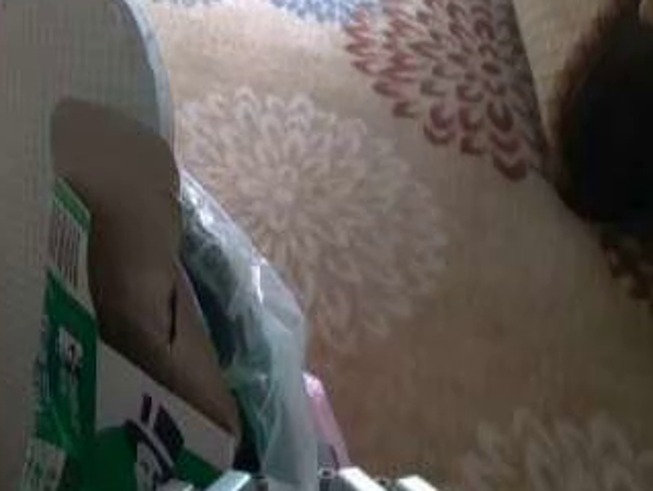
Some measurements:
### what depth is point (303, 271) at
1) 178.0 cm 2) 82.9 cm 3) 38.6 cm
2

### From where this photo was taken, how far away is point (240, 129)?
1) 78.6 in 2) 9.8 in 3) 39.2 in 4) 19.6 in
3

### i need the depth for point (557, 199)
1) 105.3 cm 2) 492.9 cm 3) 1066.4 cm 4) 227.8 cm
1

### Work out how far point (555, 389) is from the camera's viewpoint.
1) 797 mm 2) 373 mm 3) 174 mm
1

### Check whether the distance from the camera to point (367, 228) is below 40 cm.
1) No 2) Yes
1

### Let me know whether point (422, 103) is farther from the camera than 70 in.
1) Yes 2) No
2

